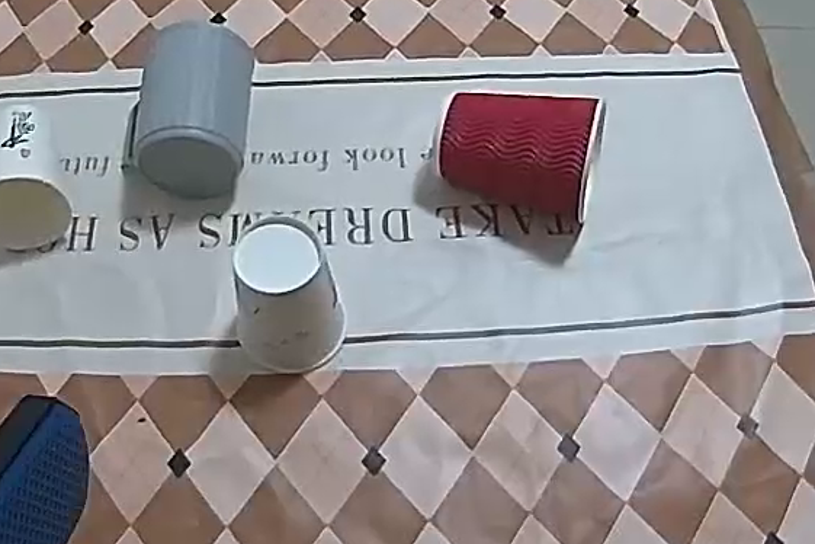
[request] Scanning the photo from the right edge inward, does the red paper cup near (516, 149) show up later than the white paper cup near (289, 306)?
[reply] no
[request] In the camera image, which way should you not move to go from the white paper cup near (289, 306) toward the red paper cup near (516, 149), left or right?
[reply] left
